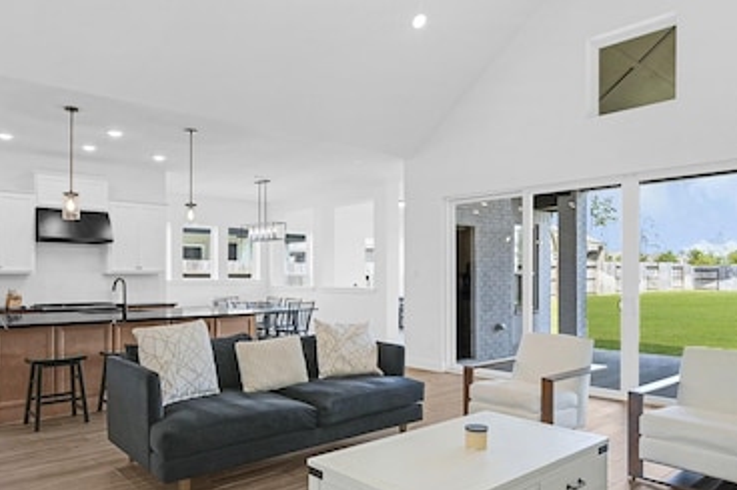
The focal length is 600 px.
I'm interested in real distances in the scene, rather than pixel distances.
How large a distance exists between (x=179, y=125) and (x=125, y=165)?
8.38 feet

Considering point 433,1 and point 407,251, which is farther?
point 407,251

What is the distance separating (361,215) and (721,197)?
6.16 meters

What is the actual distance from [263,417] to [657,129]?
14.9 ft

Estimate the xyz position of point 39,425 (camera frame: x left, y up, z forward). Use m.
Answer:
(2.72, -1.49, 4.85)

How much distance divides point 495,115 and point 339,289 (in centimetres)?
458

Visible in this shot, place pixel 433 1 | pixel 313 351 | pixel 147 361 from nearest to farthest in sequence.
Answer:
pixel 147 361
pixel 313 351
pixel 433 1

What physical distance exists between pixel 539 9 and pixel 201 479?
583 centimetres

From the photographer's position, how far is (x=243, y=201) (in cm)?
1196

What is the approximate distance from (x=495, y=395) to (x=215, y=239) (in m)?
8.24

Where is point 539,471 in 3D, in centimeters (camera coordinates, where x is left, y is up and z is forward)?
(-70, -93, 247)

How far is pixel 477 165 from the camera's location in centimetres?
729

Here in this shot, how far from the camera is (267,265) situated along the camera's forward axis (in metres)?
12.0

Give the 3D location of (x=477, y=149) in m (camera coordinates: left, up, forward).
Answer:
(-1.29, 1.14, 7.30)

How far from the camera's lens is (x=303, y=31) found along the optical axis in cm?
543

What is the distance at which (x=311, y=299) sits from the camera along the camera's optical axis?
36.5 feet

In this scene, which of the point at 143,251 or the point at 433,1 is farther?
the point at 143,251

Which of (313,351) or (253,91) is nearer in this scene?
(313,351)

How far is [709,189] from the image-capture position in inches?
223

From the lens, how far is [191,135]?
22.2ft

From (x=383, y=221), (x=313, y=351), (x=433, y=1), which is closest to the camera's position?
(x=313, y=351)

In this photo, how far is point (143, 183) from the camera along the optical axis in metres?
8.61

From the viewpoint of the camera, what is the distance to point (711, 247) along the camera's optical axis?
5.63m
